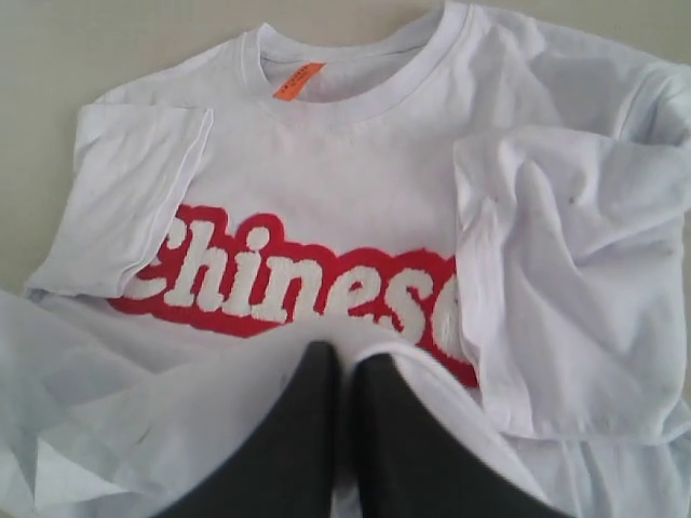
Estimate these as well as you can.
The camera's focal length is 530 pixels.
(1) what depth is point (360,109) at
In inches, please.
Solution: Roughly 14.6 inches.
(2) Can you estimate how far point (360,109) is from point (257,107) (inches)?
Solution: Roughly 3.7 inches.
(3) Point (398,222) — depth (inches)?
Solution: Roughly 13.2 inches.
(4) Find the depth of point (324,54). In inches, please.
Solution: Roughly 16.6 inches.
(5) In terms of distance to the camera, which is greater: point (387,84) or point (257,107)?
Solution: Point (257,107).
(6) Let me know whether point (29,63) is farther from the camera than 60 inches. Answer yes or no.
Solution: No.
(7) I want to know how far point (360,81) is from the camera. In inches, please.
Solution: Roughly 15.4 inches.
